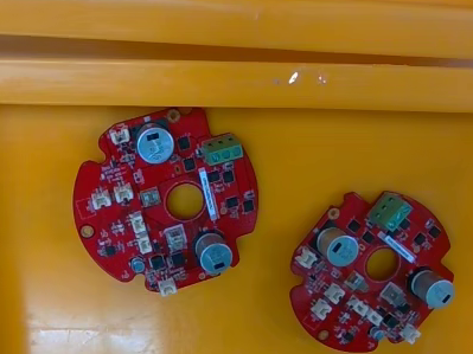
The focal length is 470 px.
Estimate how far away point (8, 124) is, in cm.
22.0
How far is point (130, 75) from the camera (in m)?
0.153
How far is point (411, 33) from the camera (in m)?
0.150
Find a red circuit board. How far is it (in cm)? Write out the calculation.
Location: (112, 237)
Endpoints: (79, 233), (251, 167)
Size in the image = √((251 - 79)² + (233 - 167)²) = 184 px
Physical size ≈ 8.9 cm
Distance from the camera = focal length · physical size / size in the image = 470 · 8.9 / 184 = 22.7 cm
